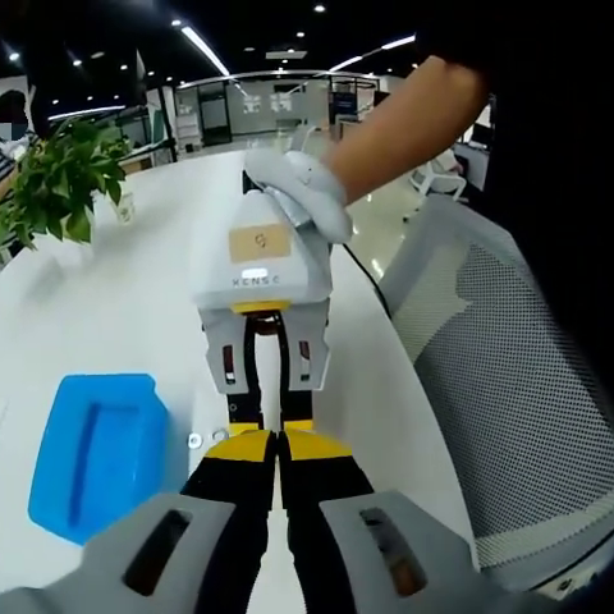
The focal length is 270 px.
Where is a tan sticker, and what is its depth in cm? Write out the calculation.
Position in the image: (253, 242)
Edge pixels: (229, 246), (290, 238)
Span in the image = √((290 - 229)² + (246 - 238)²) = 62 px
Physical span ≈ 2.5 cm
Distance = focal length · physical span / span in the image = 270 · 2.5 / 62 = 10.9 cm
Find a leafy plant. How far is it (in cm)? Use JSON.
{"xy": [69, 166], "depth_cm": 35.6}
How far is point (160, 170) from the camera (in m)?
1.30
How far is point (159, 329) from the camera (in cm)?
34.3
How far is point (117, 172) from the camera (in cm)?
46.1
